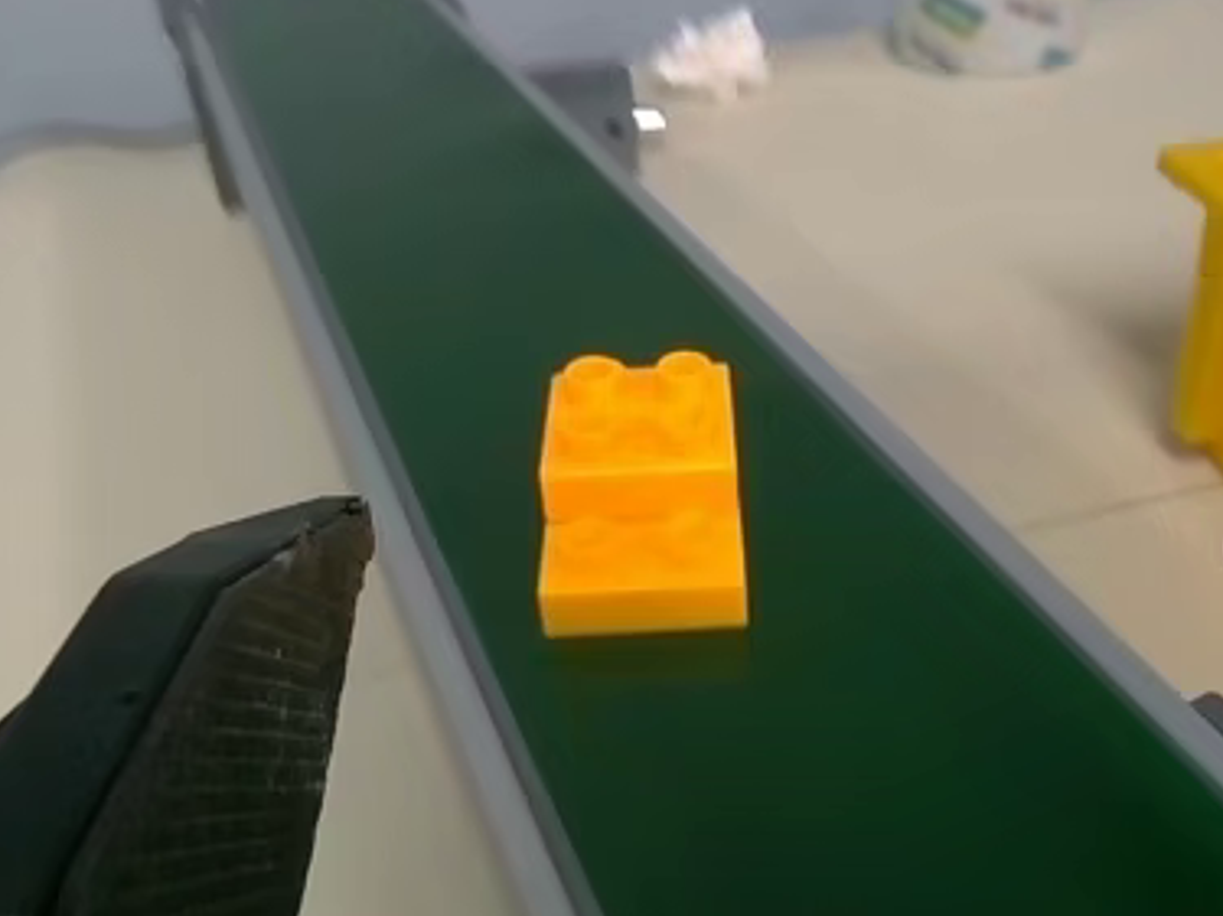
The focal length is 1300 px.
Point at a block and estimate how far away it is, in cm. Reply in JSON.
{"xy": [644, 490], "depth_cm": 18.6}
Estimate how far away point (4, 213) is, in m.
0.525
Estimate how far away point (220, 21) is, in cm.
49.4
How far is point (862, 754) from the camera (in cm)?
16.2
